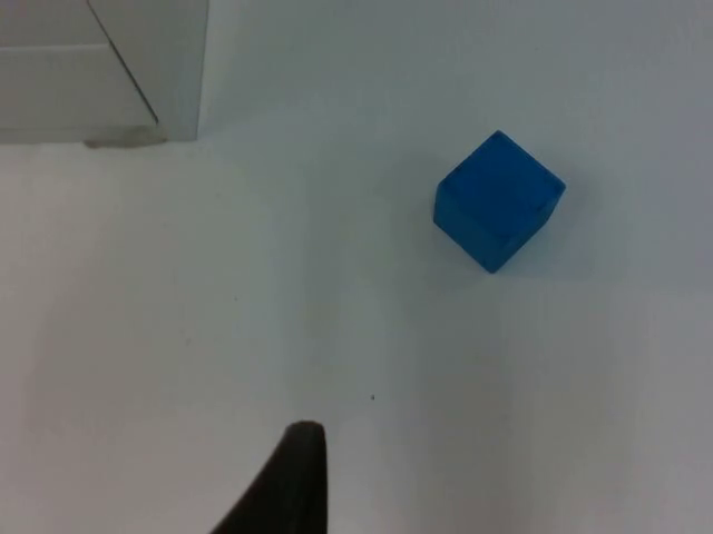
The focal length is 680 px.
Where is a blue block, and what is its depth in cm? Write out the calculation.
Location: (498, 197)
Endpoints: (457, 242), (533, 158)
Span in pixels = sqrt((533 - 457)^2 + (242 - 158)^2) = 113 px
Physical span: about 6.2 cm
Depth = focal length * physical span / span in pixels = 680 * 6.2 / 113 = 37.3 cm
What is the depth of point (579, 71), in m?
0.434
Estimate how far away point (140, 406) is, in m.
0.379
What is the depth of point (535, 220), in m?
0.356
